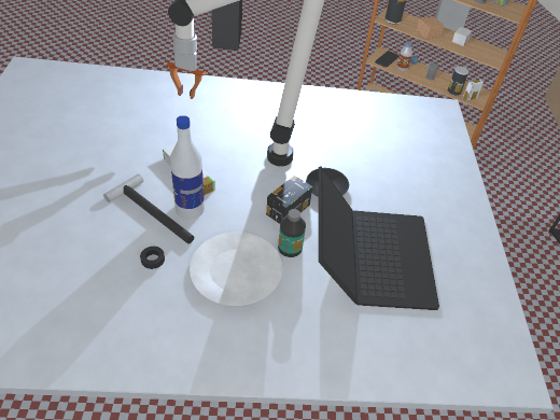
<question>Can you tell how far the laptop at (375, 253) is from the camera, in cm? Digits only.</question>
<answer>141</answer>
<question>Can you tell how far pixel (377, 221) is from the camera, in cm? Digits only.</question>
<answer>149</answer>
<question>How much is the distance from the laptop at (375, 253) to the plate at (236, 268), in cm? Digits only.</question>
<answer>36</answer>
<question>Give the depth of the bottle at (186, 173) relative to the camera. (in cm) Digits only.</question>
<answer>134</answer>
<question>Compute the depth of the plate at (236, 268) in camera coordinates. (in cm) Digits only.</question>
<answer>136</answer>
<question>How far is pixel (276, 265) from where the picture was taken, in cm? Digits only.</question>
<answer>136</answer>
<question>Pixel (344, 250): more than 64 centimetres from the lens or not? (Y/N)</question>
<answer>Y.</answer>
